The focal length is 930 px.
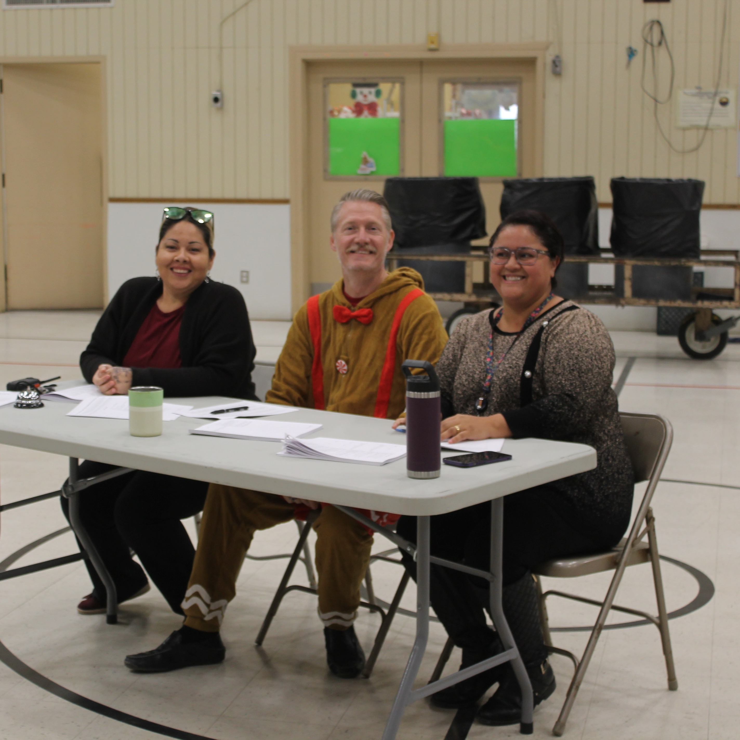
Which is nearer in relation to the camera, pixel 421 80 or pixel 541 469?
pixel 541 469

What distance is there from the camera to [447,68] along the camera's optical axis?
955cm

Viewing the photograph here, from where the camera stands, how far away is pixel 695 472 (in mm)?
4199

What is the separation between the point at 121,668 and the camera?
2.39 metres

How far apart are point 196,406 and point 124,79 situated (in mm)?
8355

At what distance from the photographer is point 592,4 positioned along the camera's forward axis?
9.09 m

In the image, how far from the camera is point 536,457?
6.12 feet

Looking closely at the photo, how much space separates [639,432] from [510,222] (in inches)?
23.9

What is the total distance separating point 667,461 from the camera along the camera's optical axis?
15.0 feet

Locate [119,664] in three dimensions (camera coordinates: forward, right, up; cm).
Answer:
(241, -65, -76)

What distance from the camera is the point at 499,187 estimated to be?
31.6 feet

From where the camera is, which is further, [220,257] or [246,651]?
[220,257]

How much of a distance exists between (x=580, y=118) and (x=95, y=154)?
5657 millimetres

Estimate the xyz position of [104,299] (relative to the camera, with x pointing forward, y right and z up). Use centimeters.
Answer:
(1077, -307, 81)

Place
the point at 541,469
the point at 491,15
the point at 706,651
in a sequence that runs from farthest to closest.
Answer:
the point at 491,15
the point at 706,651
the point at 541,469

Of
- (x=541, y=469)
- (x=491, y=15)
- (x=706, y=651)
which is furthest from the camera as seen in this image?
(x=491, y=15)

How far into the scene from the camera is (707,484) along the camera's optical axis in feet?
13.1

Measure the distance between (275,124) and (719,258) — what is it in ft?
15.5

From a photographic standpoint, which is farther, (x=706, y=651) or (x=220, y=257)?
(x=220, y=257)

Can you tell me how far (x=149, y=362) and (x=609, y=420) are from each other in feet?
4.54

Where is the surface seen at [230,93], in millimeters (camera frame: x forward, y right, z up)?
(9758, -1458, 2887)

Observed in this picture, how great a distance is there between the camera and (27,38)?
10008mm

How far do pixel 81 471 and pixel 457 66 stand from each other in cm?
779
